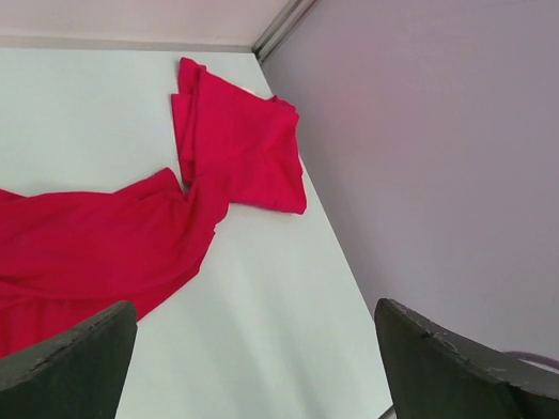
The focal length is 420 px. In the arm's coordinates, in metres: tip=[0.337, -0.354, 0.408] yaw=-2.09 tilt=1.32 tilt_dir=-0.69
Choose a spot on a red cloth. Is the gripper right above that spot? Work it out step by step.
Red cloth: at (14, 267)
Spot straight below the gripper: (56, 389)
Offset right in the image ≈ -0.067 m
Offset up in the image ≈ 0.119 m
Image right, in the arm's axes = (cos(yaw), sin(yaw)) = (cos(-2.09), sin(-2.09)) = (-0.496, -0.868)
Image up, in the arm's axes = (-sin(yaw), cos(yaw)) = (0.868, -0.496)
Move = offset right * image right + offset up * image up = -0.067 * (-0.496, -0.868) + 0.119 * (0.868, -0.496) = (0.137, -0.001) m
Target = tip + move = (0.337, -0.354) + (0.137, -0.001) = (0.474, -0.355) m
Length of the move = sqrt(0.137^2 + (-0.001)^2) = 0.137 m
Lined up (within 0.02 m)? 0.137 >= 0.02, so no
